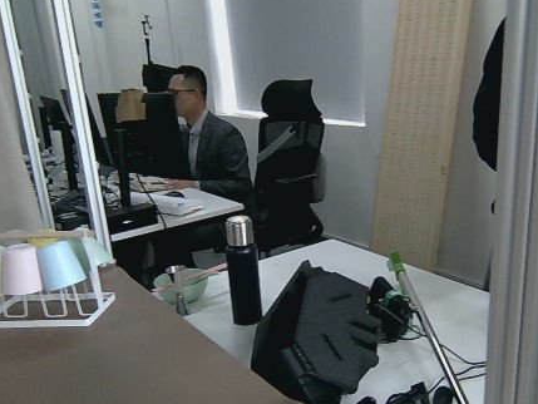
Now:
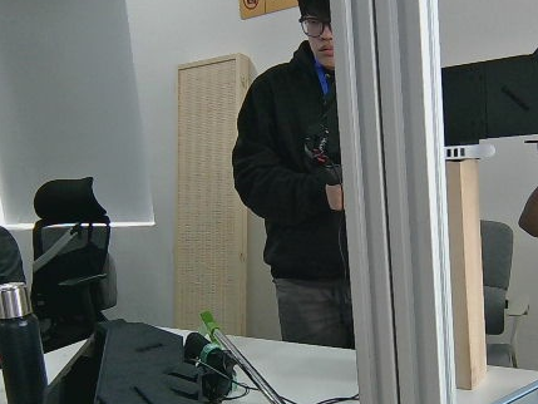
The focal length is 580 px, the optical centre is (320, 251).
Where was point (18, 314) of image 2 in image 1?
[242, 243]
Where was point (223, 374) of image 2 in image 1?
[401, 320]
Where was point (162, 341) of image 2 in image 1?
[351, 292]
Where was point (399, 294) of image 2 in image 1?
[519, 381]
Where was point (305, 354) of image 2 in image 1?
[481, 304]
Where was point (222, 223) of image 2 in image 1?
[428, 136]
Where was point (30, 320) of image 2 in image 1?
[251, 248]
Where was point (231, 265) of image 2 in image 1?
[432, 178]
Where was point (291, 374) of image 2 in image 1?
[464, 324]
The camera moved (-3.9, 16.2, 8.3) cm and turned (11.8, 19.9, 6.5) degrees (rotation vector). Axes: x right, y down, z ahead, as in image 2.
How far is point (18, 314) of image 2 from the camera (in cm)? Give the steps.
Match in image 1: (242, 243)
Lens distortion: small
With the camera's turn undone = (242, 243) rotated by (-11.8, -19.9, -6.5) degrees = (20, 394)
Shift in y = 394 − 314 = 80 px
Pixels from centre = 394 − 251 = 143 px
Depth = (focal length × move down − pixels from centre × move ahead) / shift = (580 × 16.2 − 143 × 8.3) / 80 = (9396 − 1186.9) / 80 = 8209.1 / 80 = 102.6 cm
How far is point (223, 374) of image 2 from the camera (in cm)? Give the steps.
Match in image 1: (401, 320)
Lens distortion: small
With the camera's turn undone = (401, 320) rotated by (-11.8, -19.9, -6.5) degrees = (211, 450)
Shift in y = 450 − 374 = 76 px
Pixels from centre = 450 − 251 = 199 px
Depth = (focal length × move down − pixels from centre × move ahead) / shift = (580 × 16.2 − 199 × 8.3) / 76 = (9396 − 1651.7) / 76 = 7744.3 / 76 = 101.9 cm
